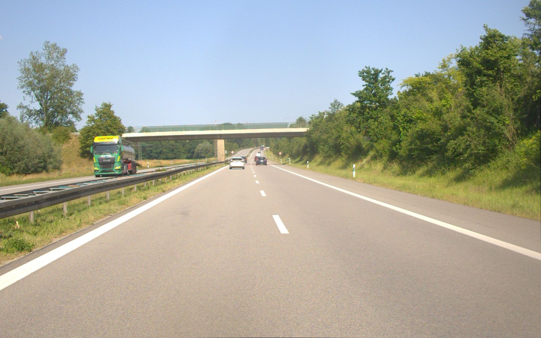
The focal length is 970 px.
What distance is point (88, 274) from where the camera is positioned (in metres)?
12.1

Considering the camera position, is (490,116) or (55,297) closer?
(55,297)

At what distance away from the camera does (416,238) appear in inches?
696

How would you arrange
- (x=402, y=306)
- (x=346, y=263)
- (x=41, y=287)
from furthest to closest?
1. (x=346, y=263)
2. (x=41, y=287)
3. (x=402, y=306)

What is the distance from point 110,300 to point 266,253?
203 inches

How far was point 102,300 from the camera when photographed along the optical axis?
9999 mm

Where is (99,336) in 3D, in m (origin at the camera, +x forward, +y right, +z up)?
(7.97, -1.40, -1.40)

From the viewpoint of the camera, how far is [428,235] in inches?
728

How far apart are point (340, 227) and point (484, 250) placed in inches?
208

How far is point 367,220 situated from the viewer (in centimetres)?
2267

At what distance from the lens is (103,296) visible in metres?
10.3

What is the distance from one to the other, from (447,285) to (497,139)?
3449 centimetres

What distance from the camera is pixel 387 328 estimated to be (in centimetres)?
848

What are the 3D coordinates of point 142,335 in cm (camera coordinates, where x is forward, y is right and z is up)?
(820, -107, -143)

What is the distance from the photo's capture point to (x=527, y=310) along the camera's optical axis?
9.54 meters

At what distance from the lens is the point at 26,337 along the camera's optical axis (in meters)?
8.03

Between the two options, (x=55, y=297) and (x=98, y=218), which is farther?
(x=98, y=218)

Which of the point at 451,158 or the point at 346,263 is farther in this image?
the point at 451,158

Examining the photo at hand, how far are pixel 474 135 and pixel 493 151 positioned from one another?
4.00ft

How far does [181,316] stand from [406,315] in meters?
2.13

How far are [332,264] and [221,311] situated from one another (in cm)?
429

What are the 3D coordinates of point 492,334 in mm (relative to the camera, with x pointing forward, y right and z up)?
(8221, 1905, -1433)

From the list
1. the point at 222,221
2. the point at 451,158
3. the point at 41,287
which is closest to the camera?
the point at 41,287
